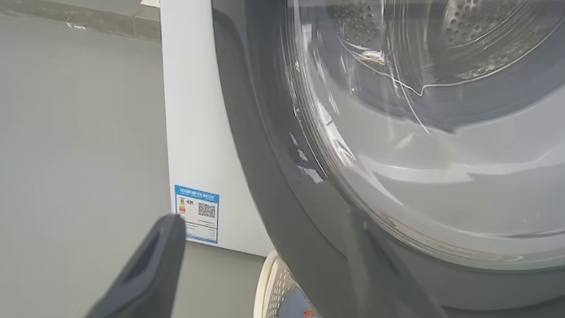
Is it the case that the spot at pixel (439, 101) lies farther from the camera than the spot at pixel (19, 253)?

no

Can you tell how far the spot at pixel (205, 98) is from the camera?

approximately 0.464 meters

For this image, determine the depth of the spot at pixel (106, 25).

approximately 1.198 meters

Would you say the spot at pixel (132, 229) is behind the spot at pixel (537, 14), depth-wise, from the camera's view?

yes

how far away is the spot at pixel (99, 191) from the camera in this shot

approximately 0.705 meters

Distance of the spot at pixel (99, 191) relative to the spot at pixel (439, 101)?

approximately 0.575 meters

